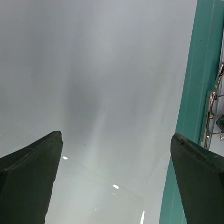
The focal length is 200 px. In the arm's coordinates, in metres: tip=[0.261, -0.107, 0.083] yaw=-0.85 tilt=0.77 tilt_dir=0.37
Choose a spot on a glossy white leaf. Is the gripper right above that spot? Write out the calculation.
Glossy white leaf: pixel (77, 70)
Going straight down, the gripper lands at: (93, 120)
Gap right in the picture ≈ -0.016 m
Gap up in the picture ≈ 0.051 m
Picture right, in the arm's axes = (cos(yaw), sin(yaw)) = (cos(-0.85), sin(-0.85)) = (0.660, -0.751)
Picture up, in the arm's axes = (-sin(yaw), cos(yaw)) = (0.751, 0.660)
Move = gap right × picture right + gap up × picture up = -0.016 × (0.660, -0.751) + 0.051 × (0.751, 0.660) = (0.028, 0.046) m
New position = tip + move = (0.261, -0.107) + (0.028, 0.046) = (0.289, -0.061) m
Distance to move = √(0.028² + 0.046²) = 0.054 m
Lined up (within 0.02 m)? 0.054 ≥ 0.02, so no
